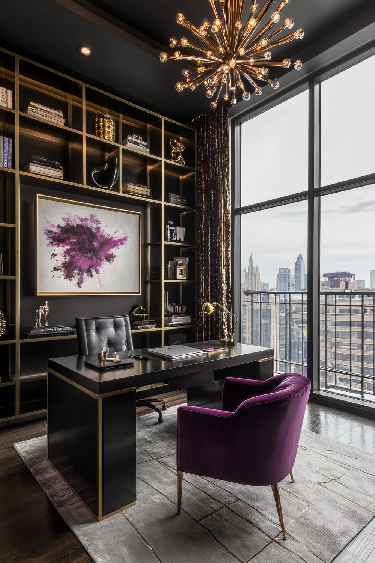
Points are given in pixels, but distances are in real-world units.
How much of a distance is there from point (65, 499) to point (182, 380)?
34.4 inches

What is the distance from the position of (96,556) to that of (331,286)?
2.91 m

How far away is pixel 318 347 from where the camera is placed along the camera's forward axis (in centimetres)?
336

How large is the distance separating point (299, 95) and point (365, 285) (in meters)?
2.15

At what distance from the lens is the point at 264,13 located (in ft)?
6.25

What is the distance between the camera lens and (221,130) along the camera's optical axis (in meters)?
4.01

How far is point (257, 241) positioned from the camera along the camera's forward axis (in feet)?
13.3

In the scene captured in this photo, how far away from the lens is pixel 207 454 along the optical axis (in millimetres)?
1544

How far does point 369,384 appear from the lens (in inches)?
130

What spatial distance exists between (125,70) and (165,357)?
290cm

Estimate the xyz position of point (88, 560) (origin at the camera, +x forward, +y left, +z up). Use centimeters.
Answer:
(137, 41, -116)

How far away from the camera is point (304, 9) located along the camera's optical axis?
273 centimetres

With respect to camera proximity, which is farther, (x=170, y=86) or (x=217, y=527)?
(x=170, y=86)

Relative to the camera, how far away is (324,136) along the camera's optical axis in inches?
132

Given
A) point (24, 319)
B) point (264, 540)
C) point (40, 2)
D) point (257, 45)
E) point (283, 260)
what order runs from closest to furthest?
point (264, 540), point (257, 45), point (40, 2), point (24, 319), point (283, 260)

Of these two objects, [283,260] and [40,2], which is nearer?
[40,2]

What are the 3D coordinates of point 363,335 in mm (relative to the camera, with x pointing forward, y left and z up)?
(3293, -1754, -540)

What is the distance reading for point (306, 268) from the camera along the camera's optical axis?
349cm

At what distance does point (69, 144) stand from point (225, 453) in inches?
126

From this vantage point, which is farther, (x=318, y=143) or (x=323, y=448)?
(x=318, y=143)

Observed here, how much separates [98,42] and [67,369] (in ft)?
9.16

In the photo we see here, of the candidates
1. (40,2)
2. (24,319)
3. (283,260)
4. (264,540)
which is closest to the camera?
(264,540)

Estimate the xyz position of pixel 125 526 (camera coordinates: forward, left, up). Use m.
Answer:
(1.55, 0.29, -1.15)
